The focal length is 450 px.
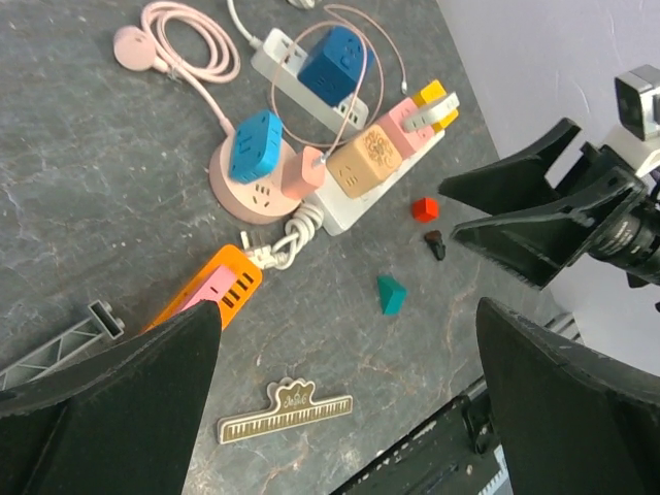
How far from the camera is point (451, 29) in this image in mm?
910

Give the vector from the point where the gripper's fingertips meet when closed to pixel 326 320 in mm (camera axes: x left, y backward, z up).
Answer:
(9, -352, -62)

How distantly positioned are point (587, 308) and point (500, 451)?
379 millimetres

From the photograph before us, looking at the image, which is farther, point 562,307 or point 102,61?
point 562,307

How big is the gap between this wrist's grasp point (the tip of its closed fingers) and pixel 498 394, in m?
0.055

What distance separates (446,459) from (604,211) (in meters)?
0.389

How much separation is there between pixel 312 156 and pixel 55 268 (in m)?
0.249

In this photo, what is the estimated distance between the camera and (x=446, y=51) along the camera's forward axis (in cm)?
84.1

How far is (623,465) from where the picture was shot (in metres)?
0.066

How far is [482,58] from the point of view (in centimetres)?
87.4

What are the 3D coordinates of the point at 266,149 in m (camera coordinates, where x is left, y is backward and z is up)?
(0.057, -0.407, 0.089)

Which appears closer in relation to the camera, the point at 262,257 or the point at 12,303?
the point at 12,303

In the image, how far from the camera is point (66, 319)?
35.6cm

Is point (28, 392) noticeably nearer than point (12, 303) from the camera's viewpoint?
Yes

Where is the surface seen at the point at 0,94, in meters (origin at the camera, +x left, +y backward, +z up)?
(0.268, -0.373, 0.125)

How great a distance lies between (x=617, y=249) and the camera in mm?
336

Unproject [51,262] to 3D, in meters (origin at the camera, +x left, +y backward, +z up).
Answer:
(0.220, -0.360, -0.012)

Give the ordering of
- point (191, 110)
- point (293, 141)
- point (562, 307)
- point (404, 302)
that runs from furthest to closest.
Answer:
point (562, 307) > point (404, 302) > point (293, 141) > point (191, 110)

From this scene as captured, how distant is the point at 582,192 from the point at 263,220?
11.79 inches

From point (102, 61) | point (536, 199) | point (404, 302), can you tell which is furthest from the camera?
point (404, 302)

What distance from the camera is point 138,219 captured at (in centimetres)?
41.0

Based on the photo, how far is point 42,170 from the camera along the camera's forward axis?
0.375 meters

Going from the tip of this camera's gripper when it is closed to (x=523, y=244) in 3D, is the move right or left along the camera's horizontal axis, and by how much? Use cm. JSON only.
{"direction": "right", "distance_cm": 13.5}

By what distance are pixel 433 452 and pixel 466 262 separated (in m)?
0.287

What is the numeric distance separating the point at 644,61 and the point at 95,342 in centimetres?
84.3

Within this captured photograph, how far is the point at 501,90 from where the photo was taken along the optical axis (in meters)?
0.857

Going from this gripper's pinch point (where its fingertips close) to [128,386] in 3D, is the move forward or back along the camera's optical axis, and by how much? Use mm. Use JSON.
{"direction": "back", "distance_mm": 61}
